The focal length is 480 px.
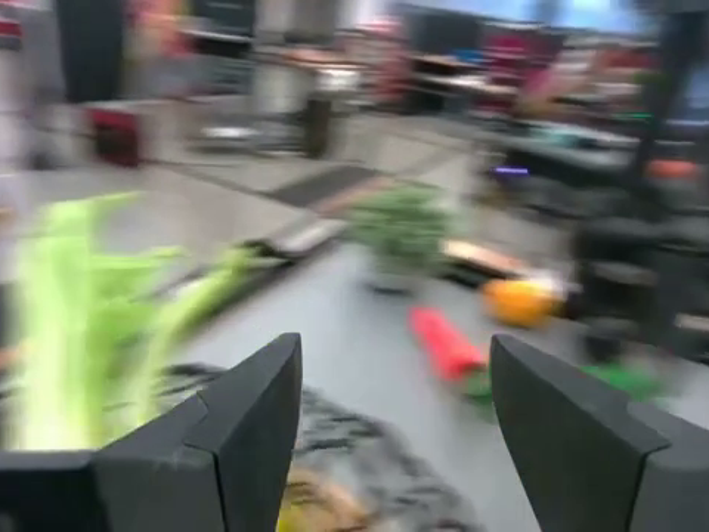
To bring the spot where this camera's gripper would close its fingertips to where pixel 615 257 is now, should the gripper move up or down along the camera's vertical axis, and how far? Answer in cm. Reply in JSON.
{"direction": "up", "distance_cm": 2.5}

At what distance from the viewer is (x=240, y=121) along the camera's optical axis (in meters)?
4.22

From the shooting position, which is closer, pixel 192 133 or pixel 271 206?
pixel 271 206

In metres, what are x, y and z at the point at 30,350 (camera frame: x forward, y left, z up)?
(0.242, 0.166, -0.043)

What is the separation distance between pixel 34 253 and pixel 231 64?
4.24 meters

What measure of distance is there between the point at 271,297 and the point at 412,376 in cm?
20.2

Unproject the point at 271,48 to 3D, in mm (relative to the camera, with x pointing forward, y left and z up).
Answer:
(4149, 725, 1888)

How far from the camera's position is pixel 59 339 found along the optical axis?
240 millimetres

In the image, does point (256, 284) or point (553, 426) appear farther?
point (256, 284)

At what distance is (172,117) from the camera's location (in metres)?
4.01

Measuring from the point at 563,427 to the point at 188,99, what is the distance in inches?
174.28

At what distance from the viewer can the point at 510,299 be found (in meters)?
0.59

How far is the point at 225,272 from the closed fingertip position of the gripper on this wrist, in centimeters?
23.0

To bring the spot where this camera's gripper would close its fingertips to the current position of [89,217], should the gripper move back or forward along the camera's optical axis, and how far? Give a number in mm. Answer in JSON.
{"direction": "forward", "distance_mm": 180}

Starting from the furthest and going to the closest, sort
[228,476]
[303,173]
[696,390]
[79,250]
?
[303,173], [696,390], [79,250], [228,476]

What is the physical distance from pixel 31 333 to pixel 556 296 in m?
0.60

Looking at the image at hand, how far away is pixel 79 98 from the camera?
3.70m

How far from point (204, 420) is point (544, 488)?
58 mm

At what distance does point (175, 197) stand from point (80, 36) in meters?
1.68

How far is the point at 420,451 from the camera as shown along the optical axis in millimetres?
392

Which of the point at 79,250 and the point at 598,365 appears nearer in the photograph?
the point at 79,250

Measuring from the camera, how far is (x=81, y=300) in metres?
0.25

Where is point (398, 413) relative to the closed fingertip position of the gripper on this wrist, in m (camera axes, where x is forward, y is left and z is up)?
(0.321, -0.029, -0.113)

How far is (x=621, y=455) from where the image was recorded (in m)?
0.06

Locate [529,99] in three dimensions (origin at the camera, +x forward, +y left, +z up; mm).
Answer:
(1139, -416, 396)

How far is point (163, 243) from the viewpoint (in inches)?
96.45

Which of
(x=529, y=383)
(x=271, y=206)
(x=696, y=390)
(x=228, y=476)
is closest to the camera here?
(x=228, y=476)
